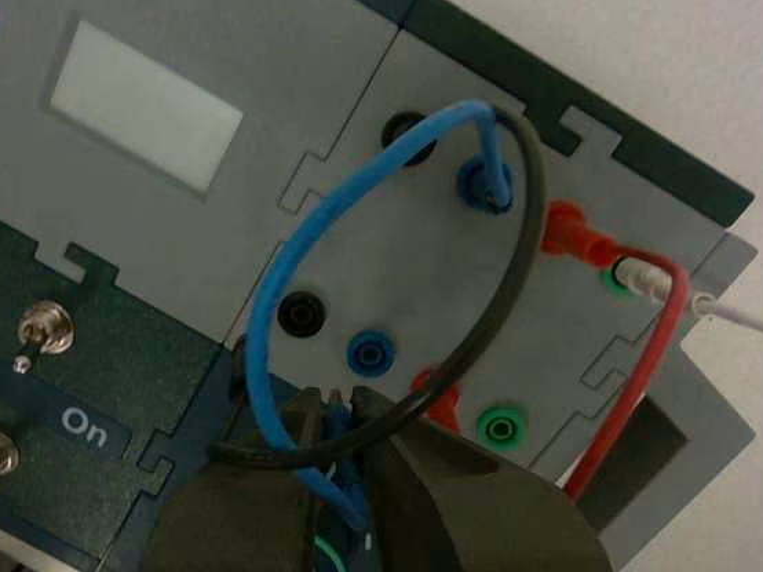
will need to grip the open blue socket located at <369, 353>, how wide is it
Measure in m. The open blue socket located at <369, 353>: about 0.014 meters.
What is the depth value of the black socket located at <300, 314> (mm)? About 170 millimeters from the camera.
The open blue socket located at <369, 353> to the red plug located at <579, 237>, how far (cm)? Approximately 6.6 centimeters.
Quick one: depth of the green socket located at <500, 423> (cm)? Looks like 17.5 centimeters.
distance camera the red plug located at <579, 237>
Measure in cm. 13.3 centimeters.
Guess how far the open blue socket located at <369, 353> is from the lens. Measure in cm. 17.3 centimeters or so.
